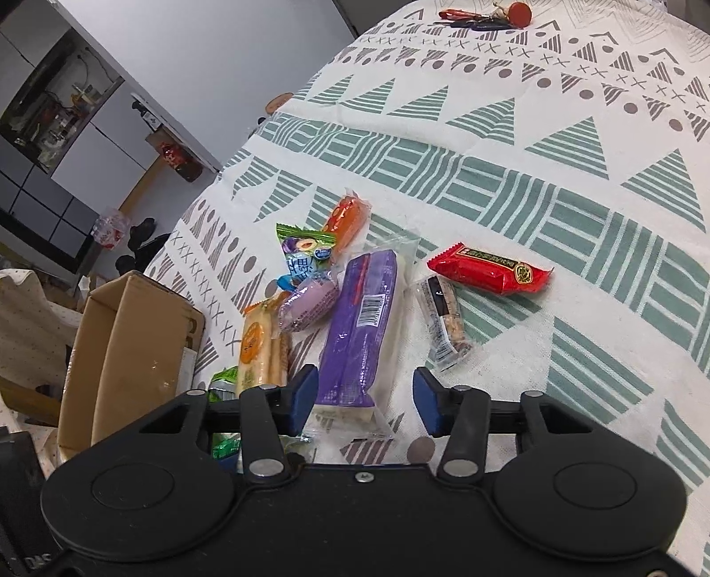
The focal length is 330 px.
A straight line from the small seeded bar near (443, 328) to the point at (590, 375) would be 0.09 m long.
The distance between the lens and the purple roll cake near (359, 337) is 0.19 m.
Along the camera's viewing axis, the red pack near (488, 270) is 0.18 m out.
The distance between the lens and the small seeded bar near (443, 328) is 0.18 m.
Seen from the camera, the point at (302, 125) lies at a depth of 0.40 m.
